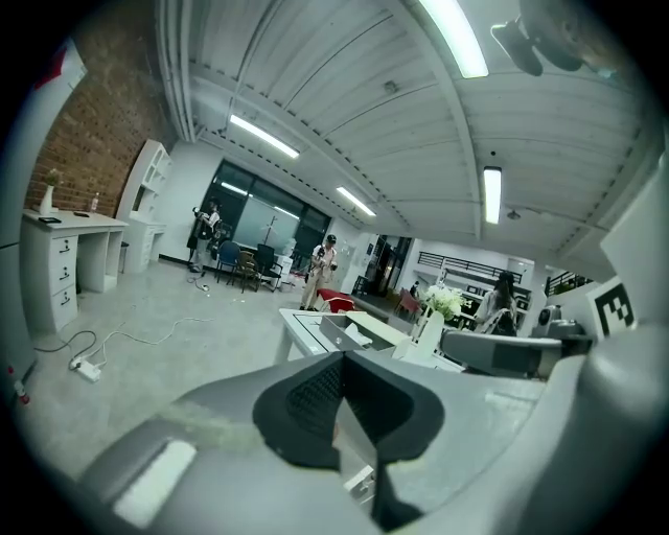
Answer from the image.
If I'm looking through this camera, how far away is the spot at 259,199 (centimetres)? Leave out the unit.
347
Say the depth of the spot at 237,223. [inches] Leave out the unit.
130
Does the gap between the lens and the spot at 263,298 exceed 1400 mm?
Yes.
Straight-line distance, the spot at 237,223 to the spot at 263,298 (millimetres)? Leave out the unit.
2033
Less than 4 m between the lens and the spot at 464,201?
Yes.
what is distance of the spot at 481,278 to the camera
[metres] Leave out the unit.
2.39
